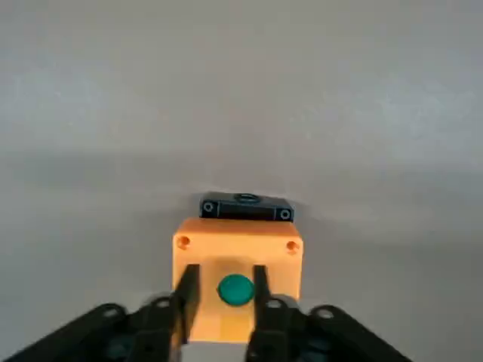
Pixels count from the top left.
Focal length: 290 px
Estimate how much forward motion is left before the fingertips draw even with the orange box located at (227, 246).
0.016 metres

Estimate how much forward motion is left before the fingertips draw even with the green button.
0.013 metres

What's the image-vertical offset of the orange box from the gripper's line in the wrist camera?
up: 0.013 metres

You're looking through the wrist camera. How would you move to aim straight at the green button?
right: 0.004 metres / down: 0.011 metres

